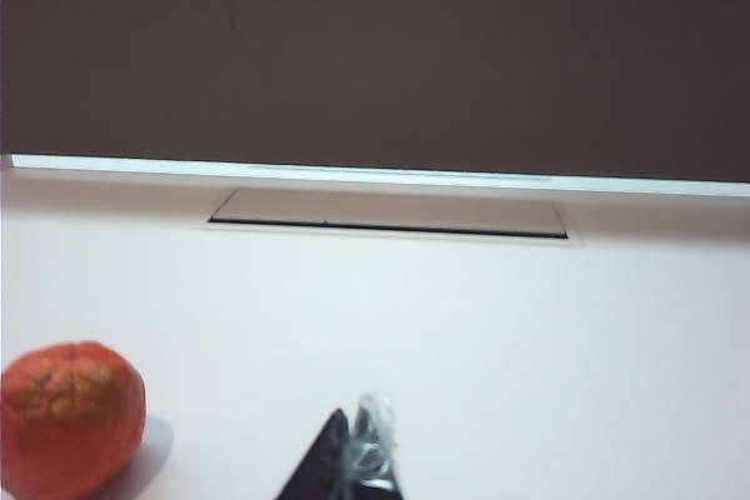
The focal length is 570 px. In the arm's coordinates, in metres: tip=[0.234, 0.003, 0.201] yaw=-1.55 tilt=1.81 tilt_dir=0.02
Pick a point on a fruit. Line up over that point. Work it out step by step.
Fruit: pixel (73, 396)
Where the gripper would land: below the image
Offset right in the image ≈ -0.147 m
Offset up in the image ≈ 0.141 m
Image right, in the arm's axes = (cos(yaw), sin(yaw)) = (cos(-1.55), sin(-1.55)) = (0.021, -1.000)
Image up, in the arm's axes = (-sin(yaw), cos(yaw)) = (1.000, 0.021)
Move = offset right × image right + offset up × image up = -0.147 × (0.021, -1.000) + 0.141 × (1.000, 0.021) = (0.138, 0.150) m
New position = tip + move = (0.234, 0.003) + (0.138, 0.150) = (0.372, 0.153) m
Length of the move = √(0.138² + 0.150²) = 0.204 m
Already lined up (within 0.02 m)? 0.204 ≥ 0.02, so no
